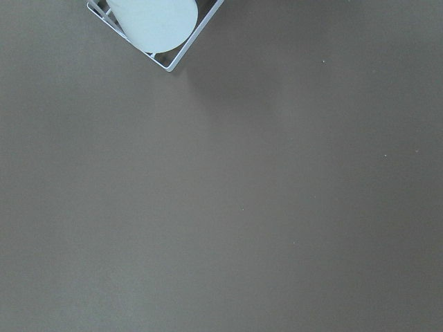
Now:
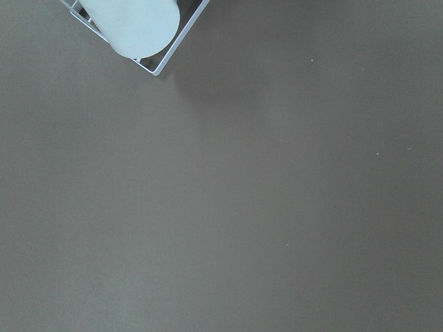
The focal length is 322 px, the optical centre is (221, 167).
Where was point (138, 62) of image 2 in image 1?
[152, 57]
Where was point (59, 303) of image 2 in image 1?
[64, 295]
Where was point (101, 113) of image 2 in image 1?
[113, 107]
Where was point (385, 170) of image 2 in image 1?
[392, 171]
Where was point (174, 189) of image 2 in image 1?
[184, 184]
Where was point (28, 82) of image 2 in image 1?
[42, 74]
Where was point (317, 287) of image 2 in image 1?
[322, 285]
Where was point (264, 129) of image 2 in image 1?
[275, 128]
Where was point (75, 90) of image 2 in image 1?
[89, 84]
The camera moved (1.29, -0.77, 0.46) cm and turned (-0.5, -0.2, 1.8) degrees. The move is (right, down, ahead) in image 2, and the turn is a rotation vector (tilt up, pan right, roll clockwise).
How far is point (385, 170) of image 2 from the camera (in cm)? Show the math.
In image 1: (392, 171)
Lens distortion: small
With the camera's turn undone = (392, 171) rotated by (0.5, 0.2, -1.8) degrees = (393, 163)
Shift in x = 393 - 385 = 8 px, too small to triangulate
Depth by eye ≈ 37.5 cm
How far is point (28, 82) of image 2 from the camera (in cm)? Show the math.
In image 1: (42, 74)
Lens distortion: small
With the camera's turn undone = (42, 74) rotated by (0.5, 0.2, -1.8) degrees = (40, 77)
Shift in x = 40 - 28 = 12 px
Pixels from centre = 40 - 221 = -181 px
Depth = (focal length × move right - pixels from centre × move ahead) / shift = (322 × 1.29 - (-181) × 0.46) / 12 = (415.38 - (-83.26)) / 12 = 498.64 / 12 = 41.6 cm
